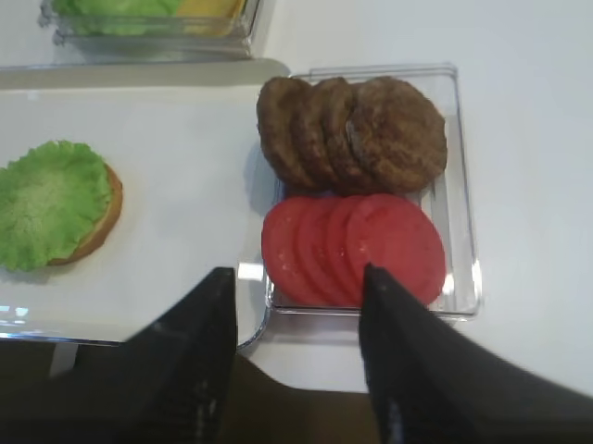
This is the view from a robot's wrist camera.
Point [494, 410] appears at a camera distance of five centimetres.
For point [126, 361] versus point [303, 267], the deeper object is point [303, 267].
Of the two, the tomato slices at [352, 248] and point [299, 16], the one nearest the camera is the tomato slices at [352, 248].
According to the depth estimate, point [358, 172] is thirty-one centimetres from the camera.
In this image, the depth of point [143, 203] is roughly thirty-eight centimetres.
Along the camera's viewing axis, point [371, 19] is forty-four centimetres out.
